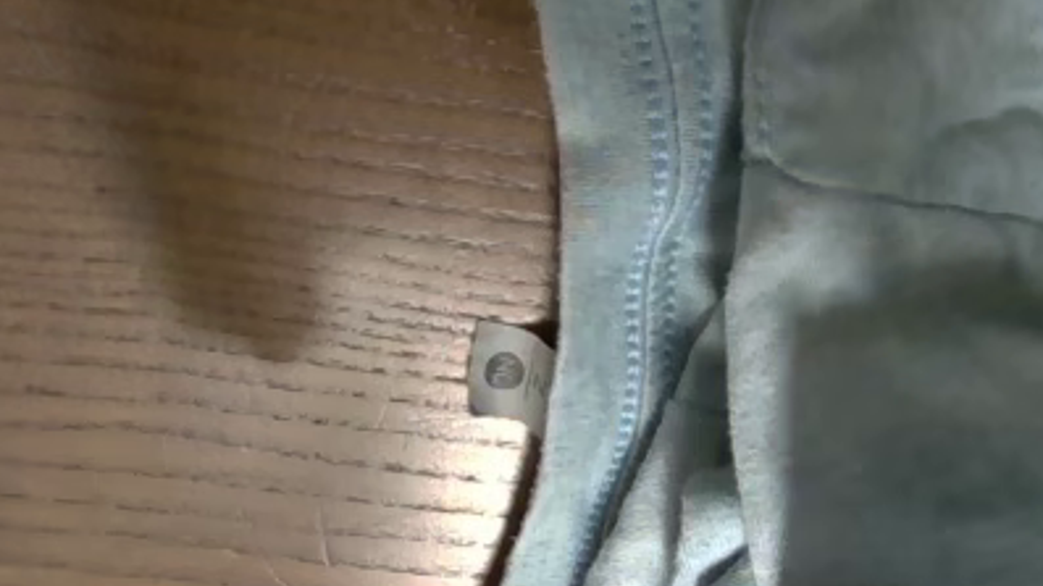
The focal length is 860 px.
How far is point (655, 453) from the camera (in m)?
0.138
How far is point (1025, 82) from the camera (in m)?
0.116
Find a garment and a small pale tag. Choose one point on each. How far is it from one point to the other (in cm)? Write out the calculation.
Garment: pixel (960, 379), depth ≈ 12.6 cm
Small pale tag: pixel (510, 366), depth ≈ 13.6 cm
Gap across the image ≈ 6.7 cm
Depth gap = 13.6 - 12.6 = 1.0 cm
Distance = √(gap across the image² + depth gap²) = √(6.7² + 1.0²) = 6.8 cm
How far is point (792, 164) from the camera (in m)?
0.119
